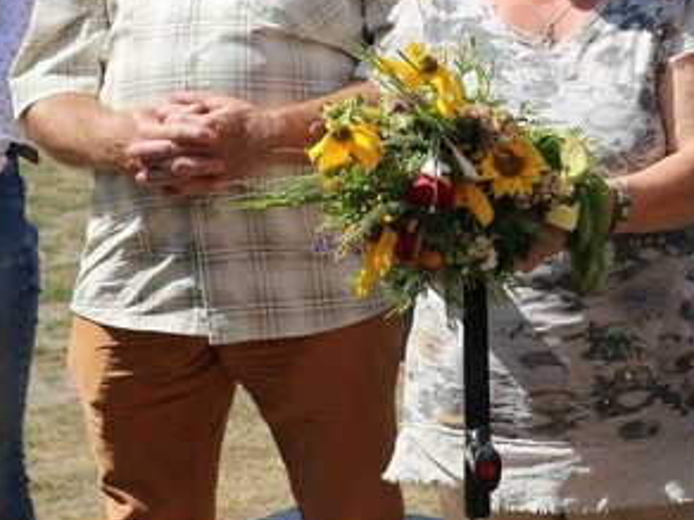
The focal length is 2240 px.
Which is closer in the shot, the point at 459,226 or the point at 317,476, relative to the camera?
the point at 459,226

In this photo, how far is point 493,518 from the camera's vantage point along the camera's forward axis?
3.73m

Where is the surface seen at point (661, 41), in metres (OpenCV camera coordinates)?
(0.51, -0.36, 3.62)

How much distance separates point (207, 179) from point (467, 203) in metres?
0.86

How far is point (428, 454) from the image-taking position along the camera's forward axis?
3.77 meters

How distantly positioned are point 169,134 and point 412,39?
0.48 m

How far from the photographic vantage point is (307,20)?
4.05 meters

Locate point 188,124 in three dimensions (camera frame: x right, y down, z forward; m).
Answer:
(-0.28, -0.24, 3.93)

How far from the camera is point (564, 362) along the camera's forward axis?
3.63 m

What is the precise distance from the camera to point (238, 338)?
4060 millimetres

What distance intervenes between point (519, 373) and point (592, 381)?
122 millimetres

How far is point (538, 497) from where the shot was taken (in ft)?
12.0

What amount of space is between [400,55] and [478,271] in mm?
352

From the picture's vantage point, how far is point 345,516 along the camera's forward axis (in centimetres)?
410

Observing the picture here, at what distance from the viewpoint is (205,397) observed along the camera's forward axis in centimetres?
419

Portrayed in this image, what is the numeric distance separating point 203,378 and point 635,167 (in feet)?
3.28

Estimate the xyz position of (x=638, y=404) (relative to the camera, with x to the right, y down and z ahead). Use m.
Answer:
(0.47, 0.24, 3.62)

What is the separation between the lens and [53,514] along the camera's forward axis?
21.5 feet

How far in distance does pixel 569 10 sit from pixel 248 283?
800mm

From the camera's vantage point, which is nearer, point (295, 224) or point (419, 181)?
point (419, 181)
